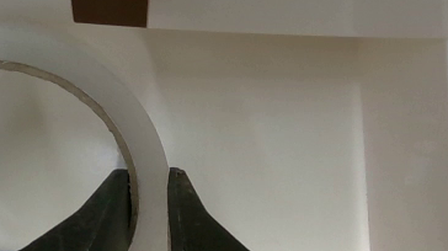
> If you cut the picture in two and binned the half without the tape roll near [9, 48], which half, left or right, did you bin?
Right
> Would you need to subtract from the tape roll near [9, 48]'s x-coordinate to reach the centre's x?
No
